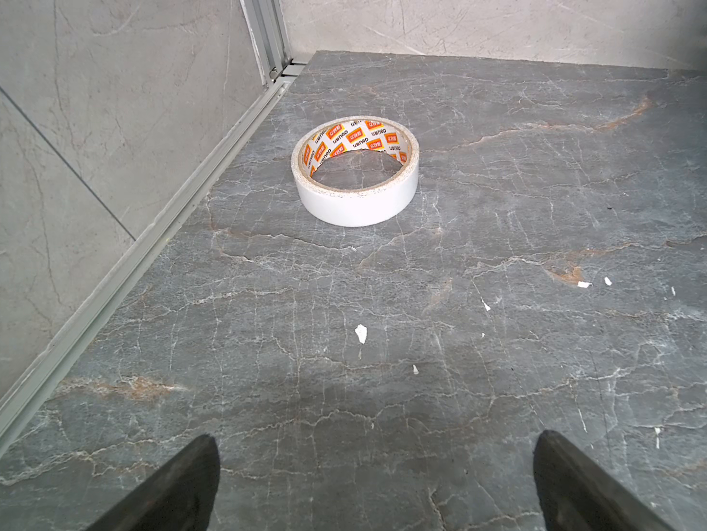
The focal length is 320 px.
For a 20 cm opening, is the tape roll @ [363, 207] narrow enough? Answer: Yep
